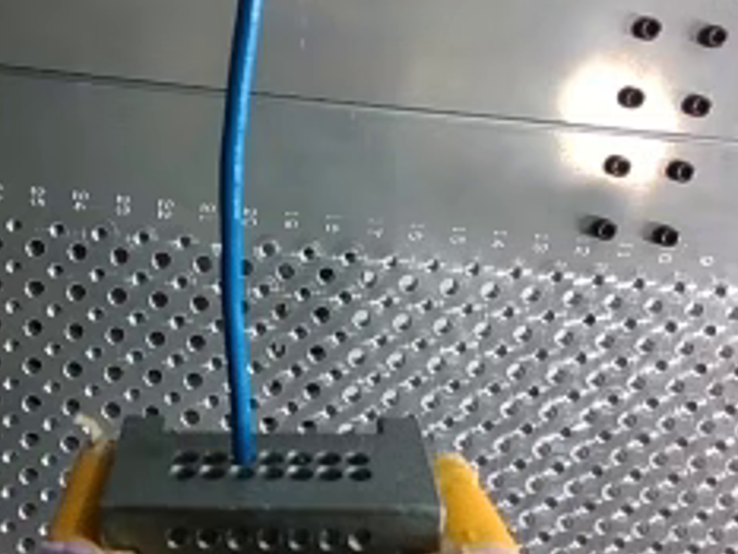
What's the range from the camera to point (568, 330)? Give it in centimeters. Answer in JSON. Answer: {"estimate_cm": 48.2}
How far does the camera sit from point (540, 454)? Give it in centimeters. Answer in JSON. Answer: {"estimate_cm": 49.8}
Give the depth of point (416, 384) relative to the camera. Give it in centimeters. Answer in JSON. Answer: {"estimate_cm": 48.1}
